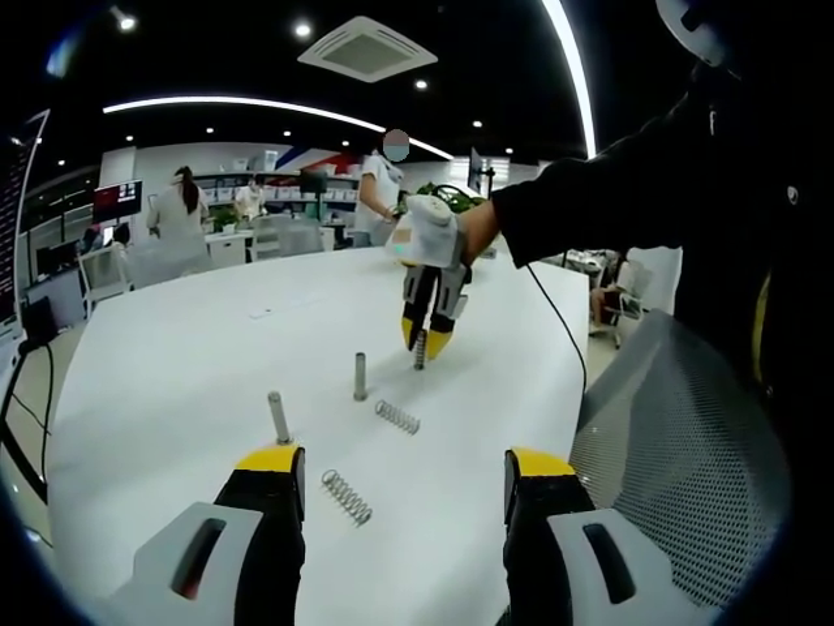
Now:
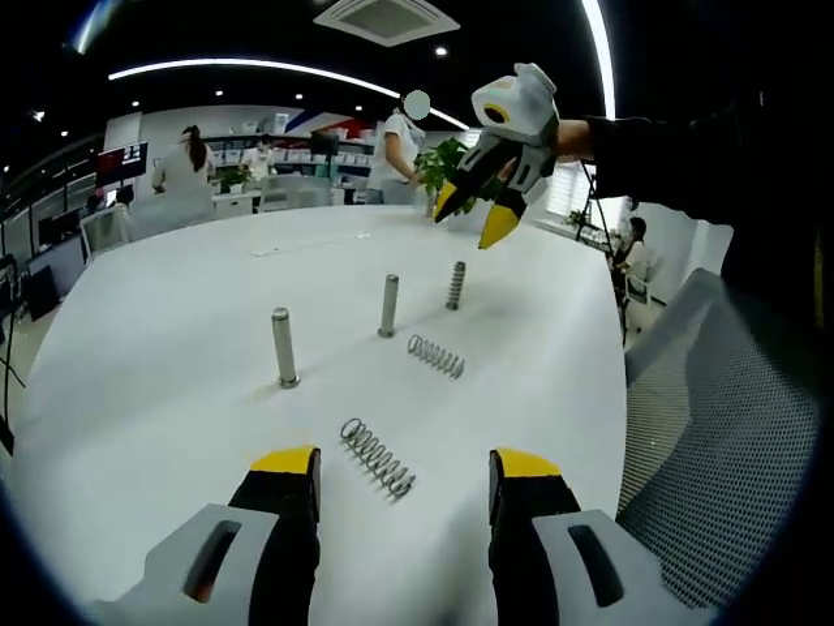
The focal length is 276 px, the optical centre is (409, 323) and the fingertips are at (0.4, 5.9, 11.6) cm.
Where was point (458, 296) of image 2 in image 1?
[423, 359]
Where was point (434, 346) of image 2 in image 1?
[396, 409]
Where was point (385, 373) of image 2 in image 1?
[358, 432]
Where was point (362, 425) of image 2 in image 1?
[337, 475]
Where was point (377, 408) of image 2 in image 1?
[349, 461]
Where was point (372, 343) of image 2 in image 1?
[348, 405]
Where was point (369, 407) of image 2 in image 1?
[344, 460]
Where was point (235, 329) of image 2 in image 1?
[233, 391]
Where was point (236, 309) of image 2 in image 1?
[232, 370]
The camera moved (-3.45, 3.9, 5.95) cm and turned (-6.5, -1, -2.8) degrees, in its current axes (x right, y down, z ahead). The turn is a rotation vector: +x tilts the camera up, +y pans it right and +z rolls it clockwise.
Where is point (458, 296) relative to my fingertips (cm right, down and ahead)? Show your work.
In image 1: (423, 359)
Lens distortion: small
Without the rotation = (423, 359) rotated by (6.5, 1, 2.8) degrees = (427, 328)
Disparity in y = 328 - 296 = 32 px
Pixels from centre = 328 - 323 = 5 px
Depth = (focal length · move down - pixels from centre · move ahead) / disparity = (276 · 3.9 - 5 · 5.95) / 32 = (1076.4 - 29.75) / 32 = 1046.65 / 32 = 32.7 cm
Right of the camera = (x - centre x) · depth / focal length = (458 - 409) · 32.7 / 276 = 5.8 cm
Down from the camera = (y - centre y) · depth / focal length = (296 - 323) · 32.7 / 276 = -3.2 cm
Offset = (right, down, depth) - fingertips = (5.8, -3.2, 32.7) - (0.4, 5.9, 11.6) = (5.4, -9.1, 21.1) cm
Would closing now pinch that exact spot? no
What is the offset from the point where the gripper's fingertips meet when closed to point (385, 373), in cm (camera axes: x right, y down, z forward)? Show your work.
In image 1: (358, 432)
Lens distortion: too large to triangulate
Depth ≈ 21.5 cm
Right of the camera ≈ -2.0 cm
Down from the camera ≈ 4.0 cm
Offset = (right, down, depth) - fingertips = (-2.0, 4.0, 21.5) - (0.4, 5.9, 11.6) = (-2.4, -1.9, 9.9) cm
Would closing now pinch that exact spot? no
